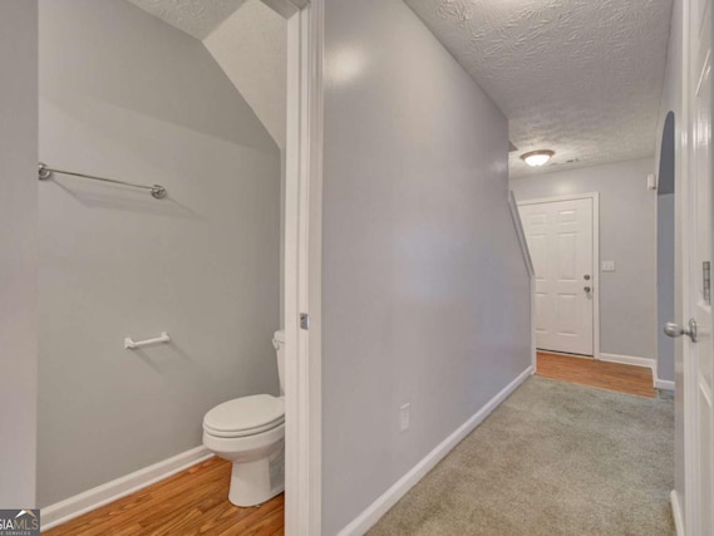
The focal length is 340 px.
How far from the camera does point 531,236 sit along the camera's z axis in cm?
454

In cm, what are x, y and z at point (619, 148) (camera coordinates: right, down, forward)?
(276, -125, 351)

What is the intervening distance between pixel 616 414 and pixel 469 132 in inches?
91.5

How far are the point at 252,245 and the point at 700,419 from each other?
2.20 m

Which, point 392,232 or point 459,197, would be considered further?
point 459,197

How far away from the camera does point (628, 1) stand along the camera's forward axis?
1597 mm

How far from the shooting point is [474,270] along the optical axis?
7.58 ft

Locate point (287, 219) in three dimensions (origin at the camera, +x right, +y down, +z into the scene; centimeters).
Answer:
(-24, -17, 120)

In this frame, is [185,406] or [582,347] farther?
[582,347]

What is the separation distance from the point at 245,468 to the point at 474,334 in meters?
1.60

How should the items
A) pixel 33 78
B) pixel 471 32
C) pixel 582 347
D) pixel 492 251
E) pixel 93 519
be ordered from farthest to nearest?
pixel 582 347
pixel 492 251
pixel 471 32
pixel 93 519
pixel 33 78

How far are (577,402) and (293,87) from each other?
3.05 metres

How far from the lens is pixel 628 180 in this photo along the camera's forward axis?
386cm

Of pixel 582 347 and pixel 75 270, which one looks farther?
pixel 582 347

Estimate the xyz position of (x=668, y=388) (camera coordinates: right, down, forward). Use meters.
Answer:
(2.80, 1.08, 3.00)

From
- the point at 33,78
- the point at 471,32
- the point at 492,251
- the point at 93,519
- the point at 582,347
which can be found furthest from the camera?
the point at 582,347

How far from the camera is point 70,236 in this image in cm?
157

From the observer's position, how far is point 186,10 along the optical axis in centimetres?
176

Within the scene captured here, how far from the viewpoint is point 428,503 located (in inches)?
60.9

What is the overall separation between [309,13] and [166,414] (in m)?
2.00

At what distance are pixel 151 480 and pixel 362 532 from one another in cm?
115

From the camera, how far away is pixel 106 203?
167cm

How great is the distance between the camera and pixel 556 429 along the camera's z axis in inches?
88.2
